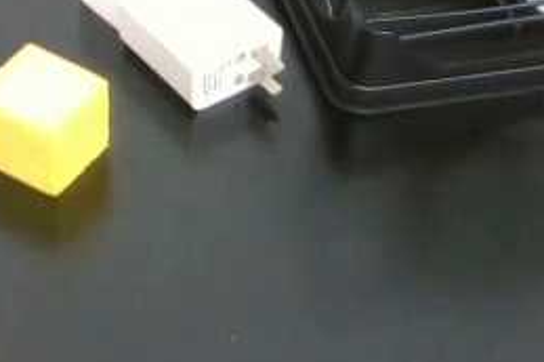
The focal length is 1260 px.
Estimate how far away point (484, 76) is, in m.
0.565
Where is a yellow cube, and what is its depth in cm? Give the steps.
Pixel: (40, 112)
Edge pixels: (11, 176), (68, 61)
Apparent size = sqrt((68 - 11)^2 + (176 - 61)^2) = 128 px
Real size ≈ 5.0 cm
Depth = focal length * real size / apparent size = 1260 * 5.0 / 128 = 49.2 cm
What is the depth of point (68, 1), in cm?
57.6
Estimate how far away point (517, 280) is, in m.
0.500
